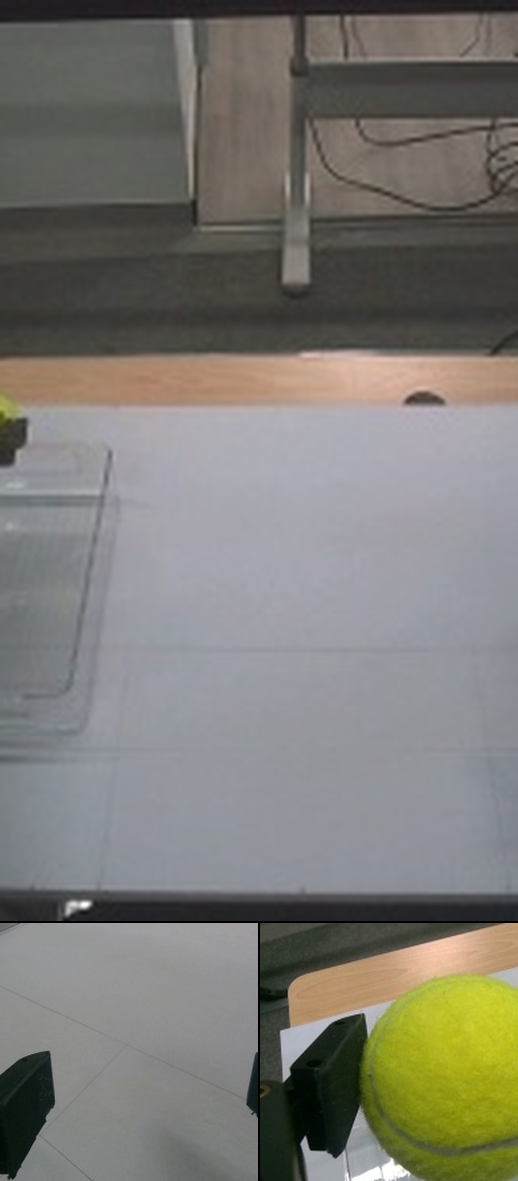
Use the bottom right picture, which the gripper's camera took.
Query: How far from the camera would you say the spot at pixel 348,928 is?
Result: ~1.500m
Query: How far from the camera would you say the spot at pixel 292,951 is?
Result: ~1.480m
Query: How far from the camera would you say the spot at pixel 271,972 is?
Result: ~1.424m
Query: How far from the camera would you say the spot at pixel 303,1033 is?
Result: ~0.319m
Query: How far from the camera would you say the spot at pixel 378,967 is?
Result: ~0.383m
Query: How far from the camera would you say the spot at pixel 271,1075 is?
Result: ~1.106m
